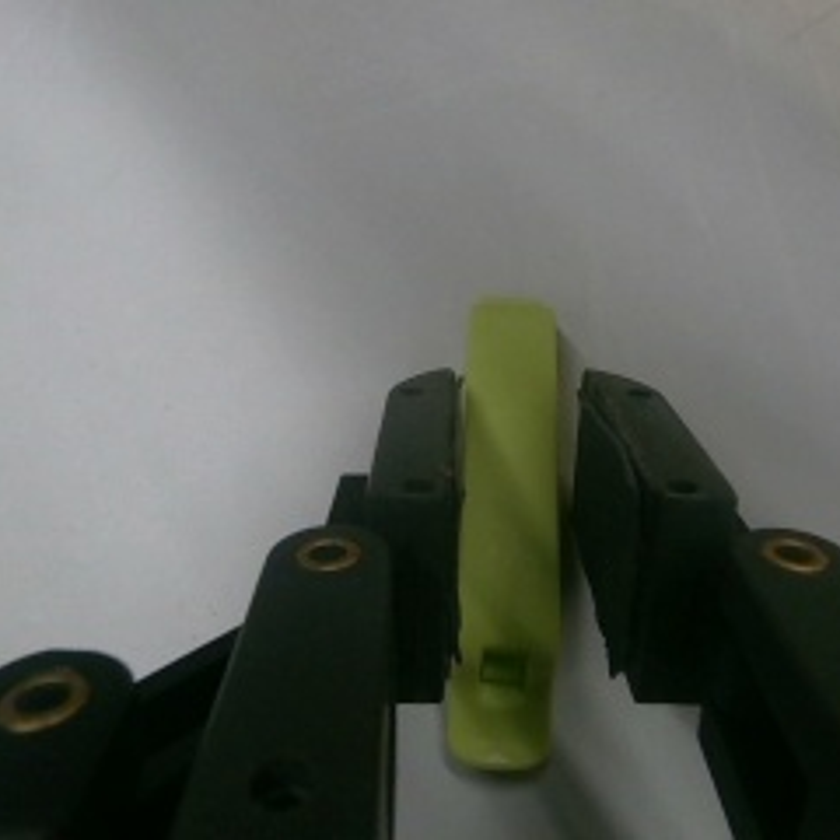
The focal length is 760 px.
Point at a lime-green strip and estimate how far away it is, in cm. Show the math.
Location: (509, 526)
Edges: (498, 772), (524, 301)
Apparent size = √((524 - 498)² + (772 - 301)²) = 472 px
Real size ≈ 6.0 cm
Depth = focal length × real size / apparent size = 760 × 6.0 / 472 = 9.7 cm
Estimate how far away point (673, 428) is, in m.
0.084
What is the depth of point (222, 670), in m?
0.069
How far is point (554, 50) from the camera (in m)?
0.152
